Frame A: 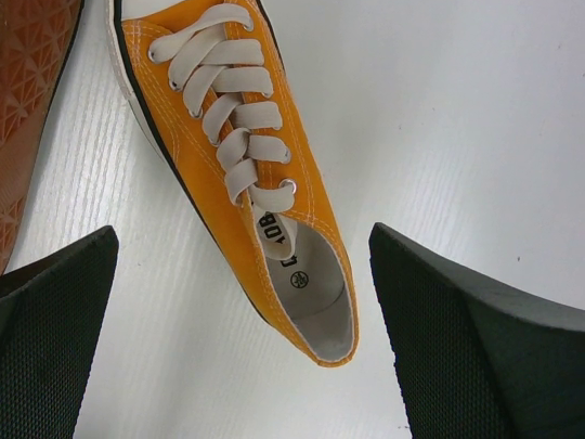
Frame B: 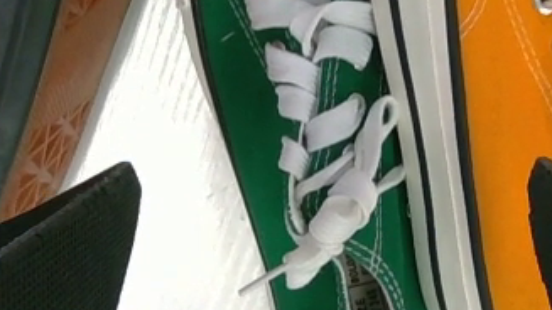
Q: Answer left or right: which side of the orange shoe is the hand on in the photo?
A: left
